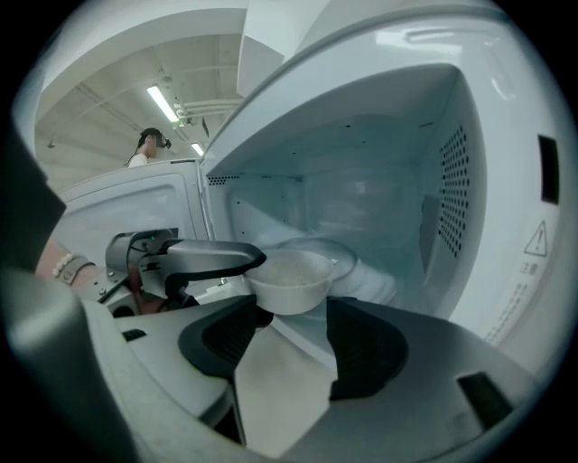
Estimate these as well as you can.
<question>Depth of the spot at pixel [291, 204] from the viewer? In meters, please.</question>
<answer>0.361 m</answer>
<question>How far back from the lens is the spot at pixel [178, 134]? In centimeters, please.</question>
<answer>222.1 cm</answer>
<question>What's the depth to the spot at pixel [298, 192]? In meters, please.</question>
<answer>0.362 m</answer>
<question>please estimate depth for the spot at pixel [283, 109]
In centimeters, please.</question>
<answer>6.3 cm</answer>
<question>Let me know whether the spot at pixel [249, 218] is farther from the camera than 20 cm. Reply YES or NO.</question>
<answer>YES</answer>
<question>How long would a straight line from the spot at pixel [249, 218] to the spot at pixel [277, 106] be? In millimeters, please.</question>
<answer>233 mm</answer>
